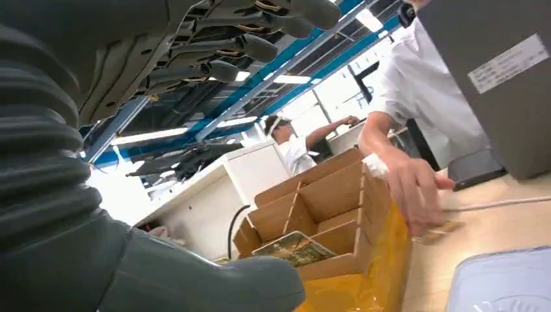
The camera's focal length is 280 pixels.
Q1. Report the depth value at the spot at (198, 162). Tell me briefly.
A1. Estimated at 72.1 cm.

